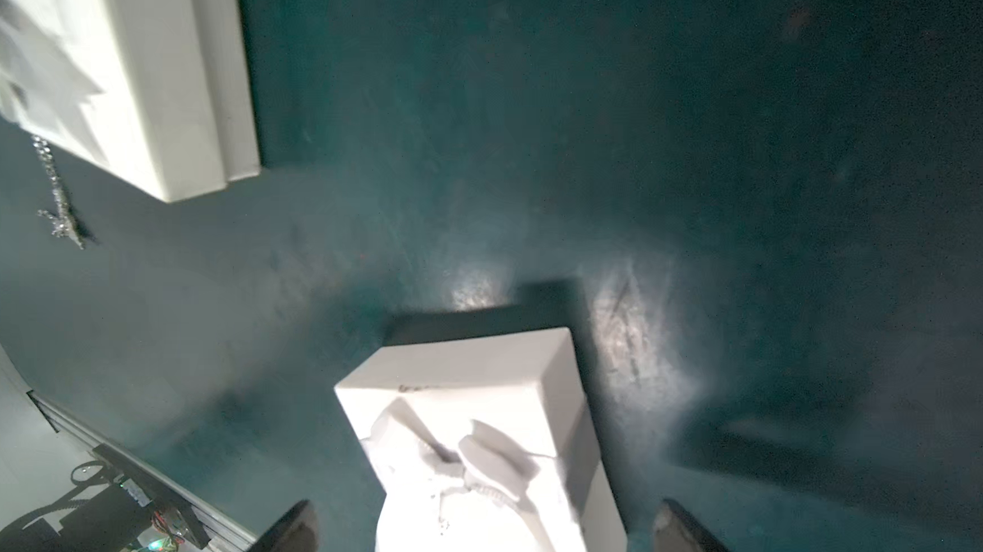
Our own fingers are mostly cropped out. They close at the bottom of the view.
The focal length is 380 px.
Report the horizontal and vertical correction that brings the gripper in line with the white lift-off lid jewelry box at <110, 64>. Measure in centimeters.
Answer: 9.4 cm left, 9.7 cm up
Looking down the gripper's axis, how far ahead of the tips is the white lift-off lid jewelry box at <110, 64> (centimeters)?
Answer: ~4.8 cm
